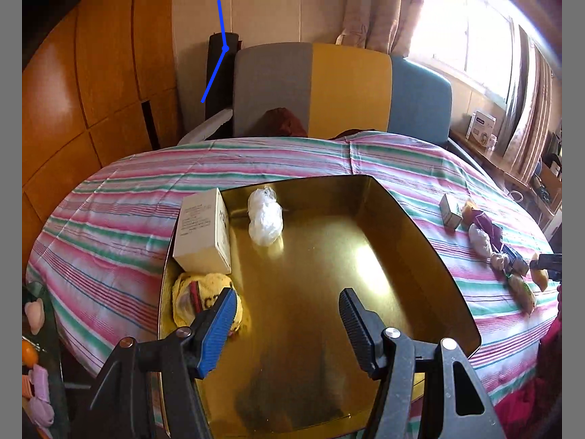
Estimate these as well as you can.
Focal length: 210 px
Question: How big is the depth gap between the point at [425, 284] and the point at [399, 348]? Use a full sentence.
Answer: The depth of the point at [425, 284] minus the depth of the point at [399, 348] comes out to 13.8 centimetres.

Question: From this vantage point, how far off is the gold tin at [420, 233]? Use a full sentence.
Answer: From where the picture was taken, the gold tin at [420, 233] is about 20.4 centimetres away.

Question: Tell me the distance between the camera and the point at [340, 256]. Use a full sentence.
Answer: The point at [340, 256] is at a depth of 25.0 centimetres.

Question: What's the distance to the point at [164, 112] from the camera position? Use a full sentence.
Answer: From the viewpoint of this photo, the point at [164, 112] is 91.9 centimetres away.

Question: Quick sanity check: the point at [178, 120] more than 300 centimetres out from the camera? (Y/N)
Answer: N.

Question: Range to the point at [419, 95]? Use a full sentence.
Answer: Relative to the camera, the point at [419, 95] sits at a depth of 67.3 centimetres.

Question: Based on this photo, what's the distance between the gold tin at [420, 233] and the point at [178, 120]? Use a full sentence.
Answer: A straight line from the gold tin at [420, 233] to the point at [178, 120] would be 142.9 centimetres long.

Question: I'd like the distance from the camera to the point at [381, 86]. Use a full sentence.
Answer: The camera is separated from the point at [381, 86] by 69.6 centimetres.

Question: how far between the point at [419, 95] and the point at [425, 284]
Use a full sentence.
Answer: Taking depth into account, the point at [419, 95] and the point at [425, 284] are 98.6 centimetres apart.

